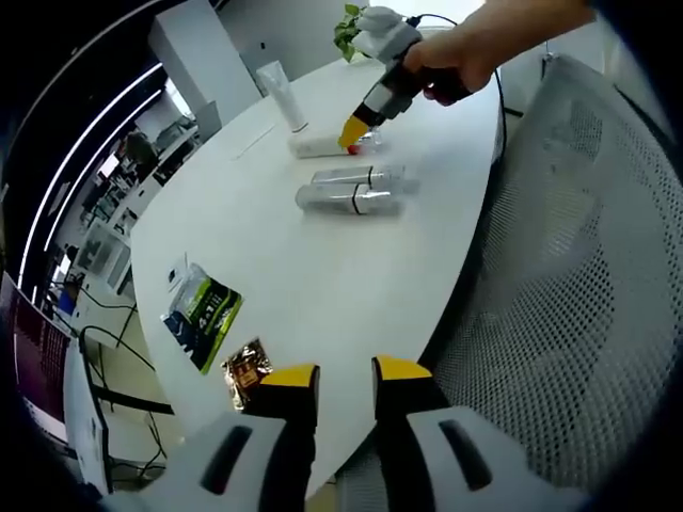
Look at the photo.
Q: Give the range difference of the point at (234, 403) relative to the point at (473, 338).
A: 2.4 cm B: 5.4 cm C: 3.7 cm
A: A
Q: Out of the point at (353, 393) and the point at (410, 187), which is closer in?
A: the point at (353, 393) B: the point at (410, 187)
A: A
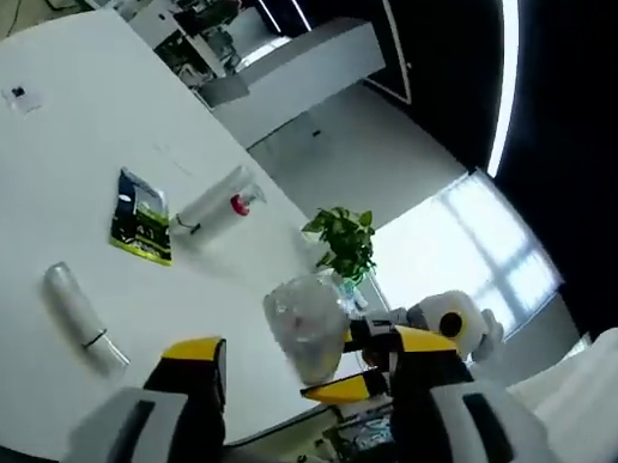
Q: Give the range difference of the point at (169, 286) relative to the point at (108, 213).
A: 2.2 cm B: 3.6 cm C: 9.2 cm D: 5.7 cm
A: D
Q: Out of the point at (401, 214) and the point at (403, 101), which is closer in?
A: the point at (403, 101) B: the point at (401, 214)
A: B
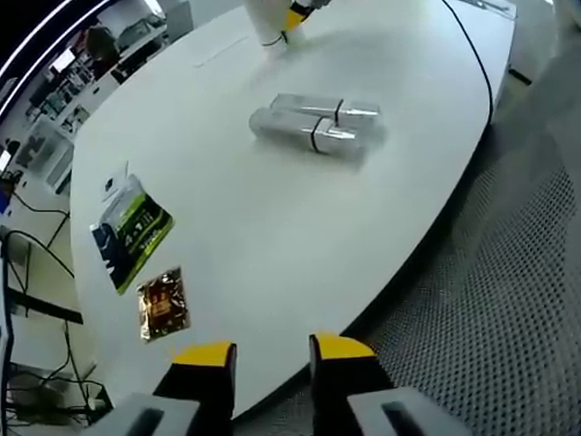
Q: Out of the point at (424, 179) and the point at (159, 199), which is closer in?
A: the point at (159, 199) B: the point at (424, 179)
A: B
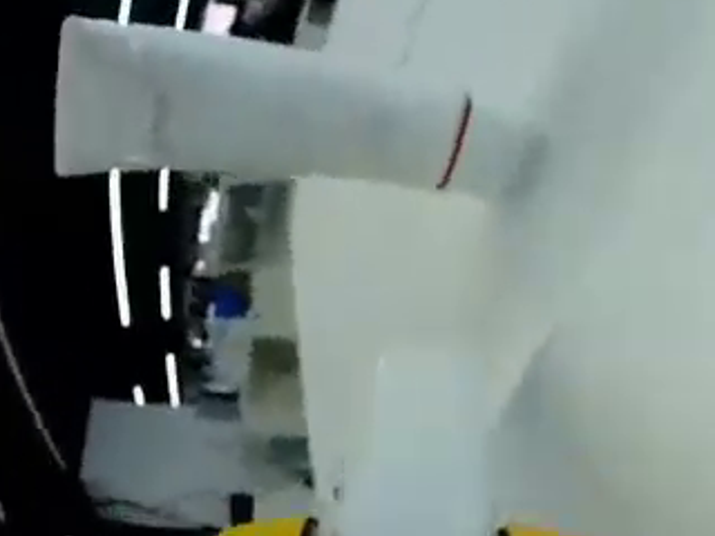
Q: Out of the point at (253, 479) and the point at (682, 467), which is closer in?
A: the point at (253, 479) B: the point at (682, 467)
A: B
